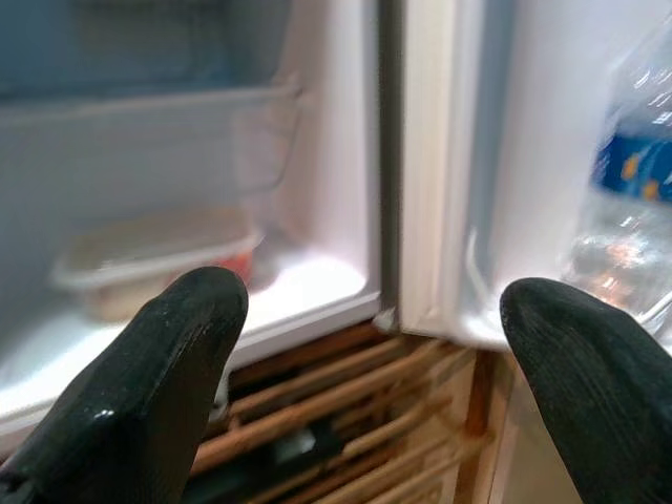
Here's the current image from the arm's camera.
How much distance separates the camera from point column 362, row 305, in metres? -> about 0.435 m
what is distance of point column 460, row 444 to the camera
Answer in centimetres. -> about 56.3 cm
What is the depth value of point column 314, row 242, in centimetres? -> about 51.2 cm
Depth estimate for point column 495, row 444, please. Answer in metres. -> about 0.568 m
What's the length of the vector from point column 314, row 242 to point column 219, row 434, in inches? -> about 9.5 in
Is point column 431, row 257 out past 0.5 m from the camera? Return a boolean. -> false
